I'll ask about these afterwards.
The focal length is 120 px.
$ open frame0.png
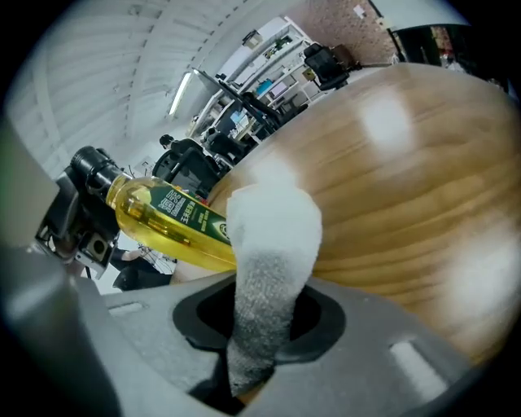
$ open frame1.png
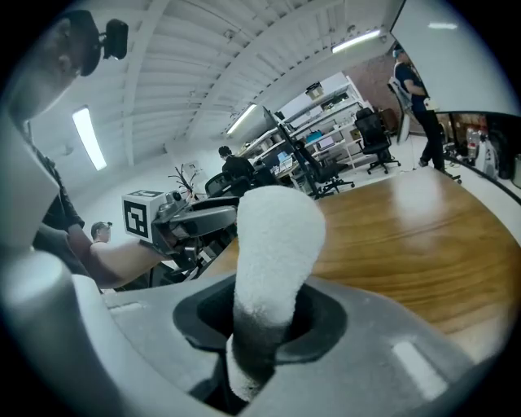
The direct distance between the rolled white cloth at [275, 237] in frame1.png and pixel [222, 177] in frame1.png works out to one hundred eleven centimetres.
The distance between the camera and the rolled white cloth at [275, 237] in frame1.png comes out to seven centimetres.
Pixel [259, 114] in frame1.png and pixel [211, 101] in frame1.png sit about one hundred ninety centimetres from each other.
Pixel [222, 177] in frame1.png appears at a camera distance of one hundred seven centimetres.
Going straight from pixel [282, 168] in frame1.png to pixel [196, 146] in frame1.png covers two hundred forty-three centimetres.
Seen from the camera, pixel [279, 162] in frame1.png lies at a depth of two hundred ninety-four centimetres.
